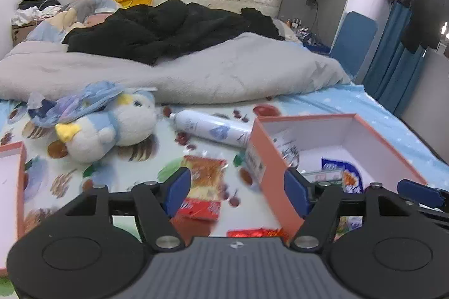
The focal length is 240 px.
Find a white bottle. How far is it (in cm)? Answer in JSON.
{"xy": [213, 128], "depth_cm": 55.9}
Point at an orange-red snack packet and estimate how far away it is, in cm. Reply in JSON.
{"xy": [204, 175], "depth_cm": 47.9}
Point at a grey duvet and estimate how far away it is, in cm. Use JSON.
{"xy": [206, 74], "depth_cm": 71.9}
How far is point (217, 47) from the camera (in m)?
0.856
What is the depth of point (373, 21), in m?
1.566
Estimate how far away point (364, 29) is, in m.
1.649
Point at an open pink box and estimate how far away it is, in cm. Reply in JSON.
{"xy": [269, 158], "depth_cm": 44.6}
